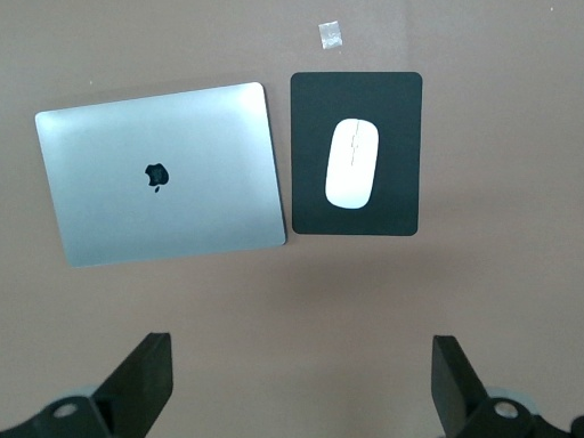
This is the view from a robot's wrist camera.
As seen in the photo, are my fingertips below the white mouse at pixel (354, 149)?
Yes.
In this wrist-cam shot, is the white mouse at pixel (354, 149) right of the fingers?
Yes
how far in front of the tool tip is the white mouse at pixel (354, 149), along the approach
The forward offset of the white mouse at pixel (354, 149) from the gripper's fingertips along the gripper's pointing direction is 40.0 cm.
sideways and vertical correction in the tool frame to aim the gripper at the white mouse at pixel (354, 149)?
The in-plane displacement from the gripper axis to the white mouse at pixel (354, 149) amounts to 3.9 cm right and 6.3 cm up.
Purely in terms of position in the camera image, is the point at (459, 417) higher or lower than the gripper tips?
In the camera image, the point at (459, 417) appears lower than the gripper tips.
